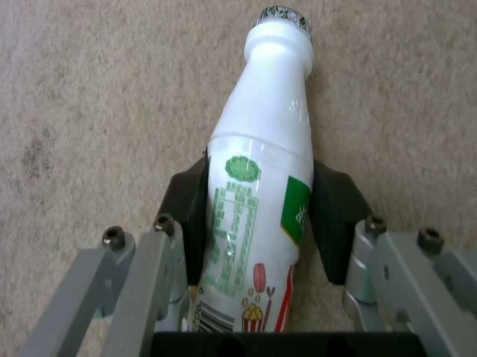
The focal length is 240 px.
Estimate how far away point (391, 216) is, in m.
0.116
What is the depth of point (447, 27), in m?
0.120
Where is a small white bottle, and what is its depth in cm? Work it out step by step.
Position in the image: (259, 163)
Edge pixels: (205, 164), (313, 177)
Apparent span = sqrt((313 - 205)^2 + (177 - 164)^2) = 109 px
Real span: about 4.7 cm
Depth = focal length * real span / apparent span = 240 * 4.7 / 109 = 10.3 cm
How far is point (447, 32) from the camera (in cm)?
12.0
